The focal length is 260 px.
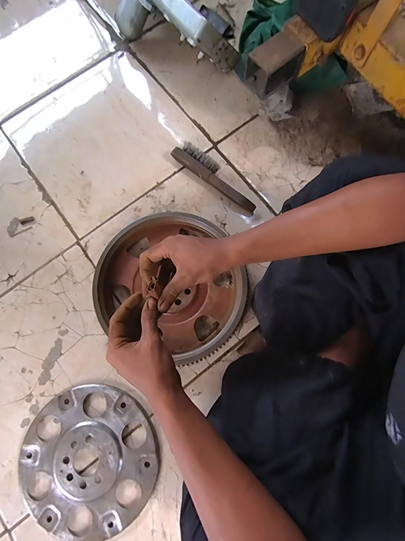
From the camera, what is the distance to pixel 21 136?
0.658 m

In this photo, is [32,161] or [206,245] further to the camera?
[32,161]

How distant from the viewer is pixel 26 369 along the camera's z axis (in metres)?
0.551

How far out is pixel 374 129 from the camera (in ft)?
2.149

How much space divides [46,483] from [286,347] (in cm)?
53.0

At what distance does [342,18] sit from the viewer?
0.438 m

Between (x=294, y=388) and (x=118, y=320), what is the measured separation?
0.287m

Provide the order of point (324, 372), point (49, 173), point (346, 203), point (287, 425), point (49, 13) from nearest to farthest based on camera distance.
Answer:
point (346, 203)
point (287, 425)
point (324, 372)
point (49, 173)
point (49, 13)

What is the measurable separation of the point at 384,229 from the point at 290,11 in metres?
0.580

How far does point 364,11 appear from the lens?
0.495 metres

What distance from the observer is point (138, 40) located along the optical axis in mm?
702

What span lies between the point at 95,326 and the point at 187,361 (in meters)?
0.218

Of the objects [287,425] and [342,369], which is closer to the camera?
[287,425]

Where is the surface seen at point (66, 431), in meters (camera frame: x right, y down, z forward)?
(-0.271, 0.322, 0.515)

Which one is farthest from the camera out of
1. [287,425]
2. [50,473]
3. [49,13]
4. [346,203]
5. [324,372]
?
[49,13]

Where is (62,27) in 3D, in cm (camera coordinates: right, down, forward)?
(-39.0, -67.9, 72.0)

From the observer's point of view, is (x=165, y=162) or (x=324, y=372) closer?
(x=324, y=372)

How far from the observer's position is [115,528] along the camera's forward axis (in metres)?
0.475

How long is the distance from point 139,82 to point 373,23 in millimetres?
524

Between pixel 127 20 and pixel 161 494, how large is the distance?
1064 millimetres

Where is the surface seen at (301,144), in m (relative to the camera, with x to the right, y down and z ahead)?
(0.247, -0.314, 0.640)

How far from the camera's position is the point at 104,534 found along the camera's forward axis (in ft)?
1.558

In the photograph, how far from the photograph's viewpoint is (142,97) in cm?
66.5
